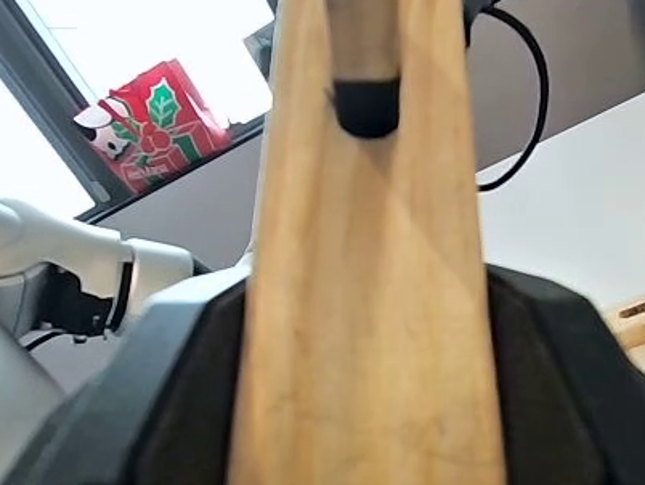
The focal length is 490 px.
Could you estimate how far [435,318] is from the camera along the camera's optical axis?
8.1 cm

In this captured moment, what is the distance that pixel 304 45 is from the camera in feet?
0.338

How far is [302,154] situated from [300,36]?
0.028m

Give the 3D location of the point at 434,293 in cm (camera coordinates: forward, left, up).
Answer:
(8.3, -1.9, -0.9)

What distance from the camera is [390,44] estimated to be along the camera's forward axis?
87 mm

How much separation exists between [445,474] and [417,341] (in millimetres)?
21

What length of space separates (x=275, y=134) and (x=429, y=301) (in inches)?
1.77

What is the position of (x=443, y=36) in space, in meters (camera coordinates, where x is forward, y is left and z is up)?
(0.105, -0.026, 0.044)

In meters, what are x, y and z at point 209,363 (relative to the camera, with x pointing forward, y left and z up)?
(0.072, 0.017, -0.018)

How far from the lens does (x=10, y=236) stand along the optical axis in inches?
12.26

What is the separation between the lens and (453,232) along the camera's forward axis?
0.290 ft

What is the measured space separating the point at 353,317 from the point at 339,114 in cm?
3.9

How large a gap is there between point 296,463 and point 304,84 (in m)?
0.071

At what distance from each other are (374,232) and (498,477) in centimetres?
4.5

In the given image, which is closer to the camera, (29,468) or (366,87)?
(29,468)

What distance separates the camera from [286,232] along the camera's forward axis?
0.090 m

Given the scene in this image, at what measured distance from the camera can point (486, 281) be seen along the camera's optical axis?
8.6 cm

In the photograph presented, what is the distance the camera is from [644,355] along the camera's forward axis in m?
0.339

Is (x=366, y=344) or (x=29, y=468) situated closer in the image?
(x=29, y=468)

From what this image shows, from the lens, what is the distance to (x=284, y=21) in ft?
0.348
